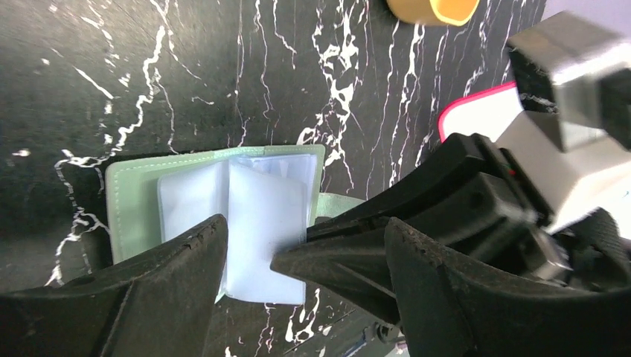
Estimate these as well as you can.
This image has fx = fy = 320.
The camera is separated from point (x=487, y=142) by 15 cm.
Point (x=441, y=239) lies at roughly 14 cm from the camera.
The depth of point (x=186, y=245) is 10 cm.
